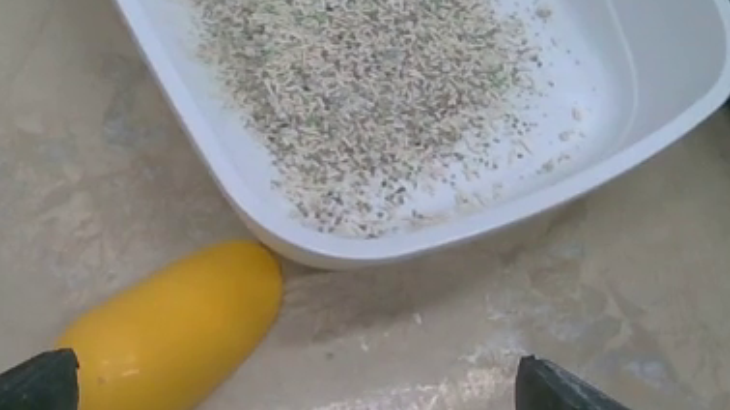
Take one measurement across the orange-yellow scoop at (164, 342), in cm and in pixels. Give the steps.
Physical size ≈ 5.5 cm
Edges: (132, 288), (199, 400)
Apparent size = √((199 − 132)² + (400 − 288)²) = 131 px
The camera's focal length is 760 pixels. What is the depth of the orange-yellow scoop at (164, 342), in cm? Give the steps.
Distance = focal length × physical size / apparent size = 760 × 5.5 / 131 = 31.9 cm
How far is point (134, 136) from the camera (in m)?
0.374
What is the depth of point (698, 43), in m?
0.375
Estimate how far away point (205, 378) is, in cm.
31.4
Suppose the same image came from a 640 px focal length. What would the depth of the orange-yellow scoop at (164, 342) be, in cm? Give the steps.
Distance = focal length × physical size / apparent size = 640 × 5.5 / 131 = 26.9 cm
